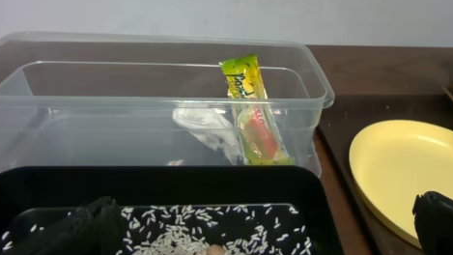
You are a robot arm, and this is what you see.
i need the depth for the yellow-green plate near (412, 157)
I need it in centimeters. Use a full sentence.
The yellow-green plate sits 36.4 centimeters from the camera.
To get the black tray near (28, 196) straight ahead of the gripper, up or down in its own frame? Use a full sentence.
To aim directly at the black tray near (28, 196), the end effector must shift, in its own frame, down.
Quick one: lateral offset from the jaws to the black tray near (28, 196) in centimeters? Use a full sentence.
The side offset from the fingertips to the black tray near (28, 196) works out to 19.7 centimeters left.
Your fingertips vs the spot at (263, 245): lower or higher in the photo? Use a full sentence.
In the photo, the fingertips appear higher than the spot at (263, 245).
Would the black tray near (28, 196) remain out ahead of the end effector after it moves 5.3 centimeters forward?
Yep.
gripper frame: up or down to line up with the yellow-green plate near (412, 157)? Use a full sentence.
In the gripper's frame, the vertical direction toward the yellow-green plate near (412, 157) is down.
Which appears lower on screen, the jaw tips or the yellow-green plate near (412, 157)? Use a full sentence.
In the photo, the jaw tips appear lower than the yellow-green plate near (412, 157).
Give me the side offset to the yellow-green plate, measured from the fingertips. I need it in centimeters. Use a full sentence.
I need to move sideways to line up with the yellow-green plate, and the move is 17.1 centimeters right.
